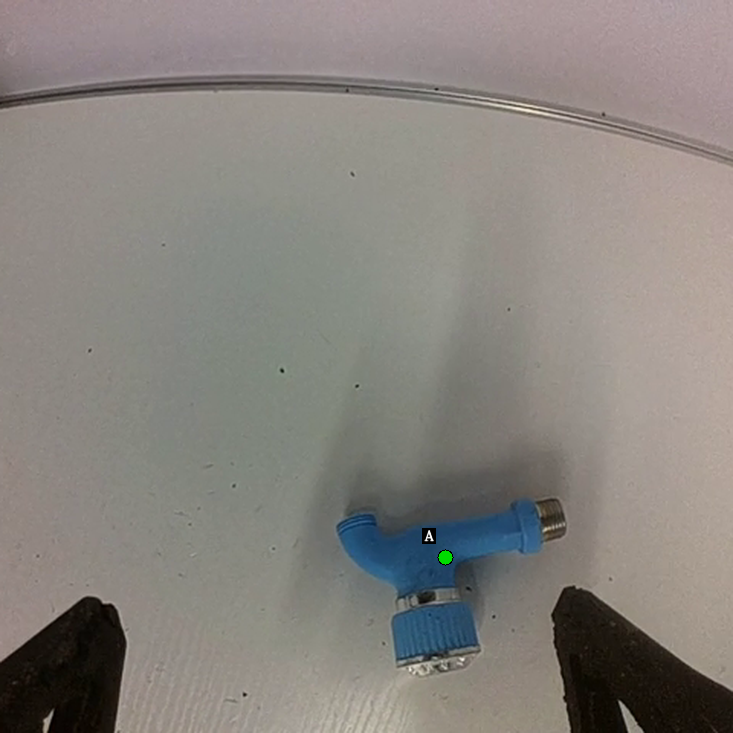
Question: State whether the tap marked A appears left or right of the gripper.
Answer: right

